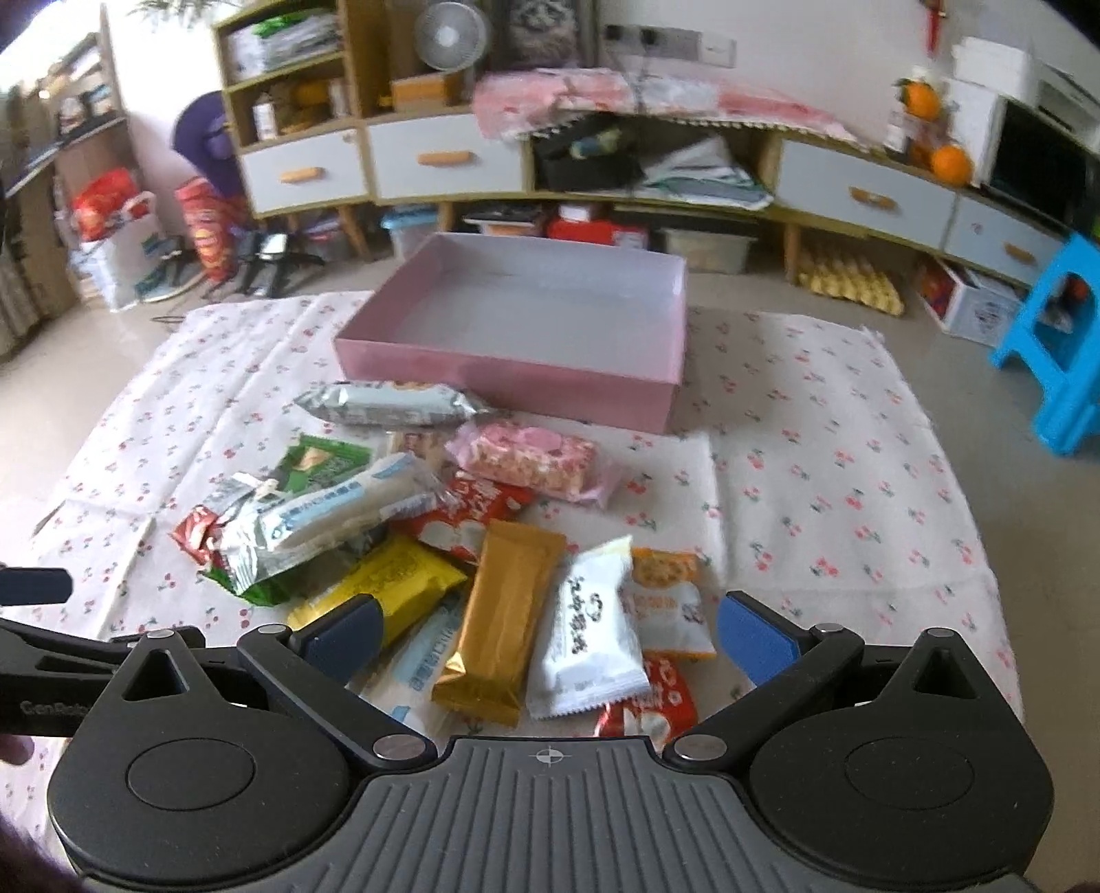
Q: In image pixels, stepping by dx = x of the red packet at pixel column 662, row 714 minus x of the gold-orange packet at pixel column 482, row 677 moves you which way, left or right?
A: right
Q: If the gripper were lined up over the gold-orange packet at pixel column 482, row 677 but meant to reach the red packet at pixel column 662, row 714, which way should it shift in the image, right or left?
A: right
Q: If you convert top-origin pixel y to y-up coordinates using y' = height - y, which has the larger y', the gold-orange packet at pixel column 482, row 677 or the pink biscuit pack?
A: the pink biscuit pack
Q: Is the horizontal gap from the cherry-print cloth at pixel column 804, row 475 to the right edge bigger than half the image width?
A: no
